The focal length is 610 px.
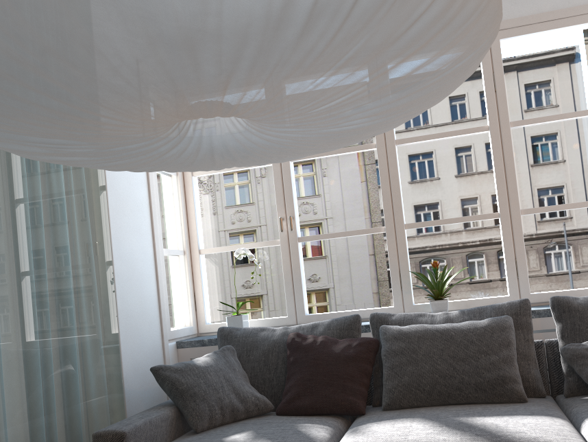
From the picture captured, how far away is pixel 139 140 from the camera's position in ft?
5.05

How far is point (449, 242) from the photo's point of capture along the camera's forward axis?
57345mm

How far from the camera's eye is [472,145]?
56.8 meters

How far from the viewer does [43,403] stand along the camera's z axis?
2.52 m

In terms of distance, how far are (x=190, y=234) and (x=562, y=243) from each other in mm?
53840

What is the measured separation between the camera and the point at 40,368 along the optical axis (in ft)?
8.32

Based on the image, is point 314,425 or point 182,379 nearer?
point 314,425

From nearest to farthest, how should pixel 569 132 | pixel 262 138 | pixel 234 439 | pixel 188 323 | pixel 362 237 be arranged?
pixel 262 138 → pixel 234 439 → pixel 188 323 → pixel 569 132 → pixel 362 237

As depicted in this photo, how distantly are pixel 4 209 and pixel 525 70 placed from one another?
57.9m

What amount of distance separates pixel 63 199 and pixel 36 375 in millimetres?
814

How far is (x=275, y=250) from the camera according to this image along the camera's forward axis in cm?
6324

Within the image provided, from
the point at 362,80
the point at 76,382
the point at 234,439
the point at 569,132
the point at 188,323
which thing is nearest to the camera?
the point at 362,80

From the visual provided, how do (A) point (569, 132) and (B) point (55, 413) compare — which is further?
(A) point (569, 132)

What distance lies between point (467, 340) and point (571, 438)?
0.78 meters

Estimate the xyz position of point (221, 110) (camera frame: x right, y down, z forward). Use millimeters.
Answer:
(-158, -241, 1356)

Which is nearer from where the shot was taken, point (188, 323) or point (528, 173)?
point (188, 323)

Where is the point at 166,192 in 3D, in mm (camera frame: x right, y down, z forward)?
(-7792, -1713, 37505)

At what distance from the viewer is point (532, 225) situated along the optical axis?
53.7 meters

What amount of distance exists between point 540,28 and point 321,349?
2300mm

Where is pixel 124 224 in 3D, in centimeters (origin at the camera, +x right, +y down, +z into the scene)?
(-92, 2, 335)

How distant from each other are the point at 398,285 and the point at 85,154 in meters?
2.49

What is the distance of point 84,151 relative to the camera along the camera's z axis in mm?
1564

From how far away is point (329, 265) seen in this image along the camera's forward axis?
2407 inches
